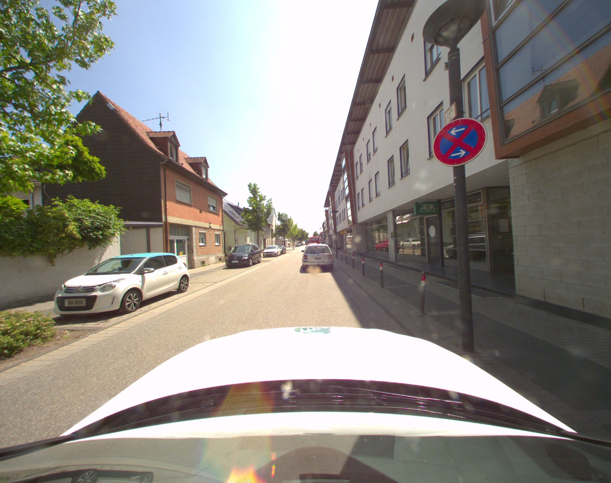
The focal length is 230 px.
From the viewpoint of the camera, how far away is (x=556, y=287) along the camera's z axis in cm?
401

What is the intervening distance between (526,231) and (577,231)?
0.89 metres

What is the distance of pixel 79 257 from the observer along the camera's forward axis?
8.87 metres

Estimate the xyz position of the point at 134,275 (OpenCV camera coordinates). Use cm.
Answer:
(-467, 93, 611)

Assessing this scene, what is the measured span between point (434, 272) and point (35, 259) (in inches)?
524

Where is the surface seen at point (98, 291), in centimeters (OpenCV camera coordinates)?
(-498, 119, 538)

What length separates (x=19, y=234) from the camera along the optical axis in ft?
22.2

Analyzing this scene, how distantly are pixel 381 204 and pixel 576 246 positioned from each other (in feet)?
34.0

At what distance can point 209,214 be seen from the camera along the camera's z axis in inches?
807

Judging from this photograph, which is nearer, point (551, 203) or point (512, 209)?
point (551, 203)

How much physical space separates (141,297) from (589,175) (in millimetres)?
9450

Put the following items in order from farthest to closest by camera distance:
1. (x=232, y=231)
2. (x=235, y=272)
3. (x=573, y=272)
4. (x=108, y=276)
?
(x=232, y=231) → (x=235, y=272) → (x=108, y=276) → (x=573, y=272)

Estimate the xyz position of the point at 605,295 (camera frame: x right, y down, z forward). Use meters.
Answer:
(4.31, 0.80, 3.33)

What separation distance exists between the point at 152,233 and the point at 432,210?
15.3 metres

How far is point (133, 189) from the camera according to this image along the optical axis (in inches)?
544

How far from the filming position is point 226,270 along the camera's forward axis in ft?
49.1

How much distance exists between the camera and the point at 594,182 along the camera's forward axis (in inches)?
133

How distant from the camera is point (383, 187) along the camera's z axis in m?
13.3

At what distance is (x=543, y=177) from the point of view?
412 cm

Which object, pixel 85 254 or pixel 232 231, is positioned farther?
pixel 232 231

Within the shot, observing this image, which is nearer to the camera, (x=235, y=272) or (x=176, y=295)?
(x=176, y=295)

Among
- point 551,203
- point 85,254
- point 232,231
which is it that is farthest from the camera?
point 232,231

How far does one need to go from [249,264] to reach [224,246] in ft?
26.3
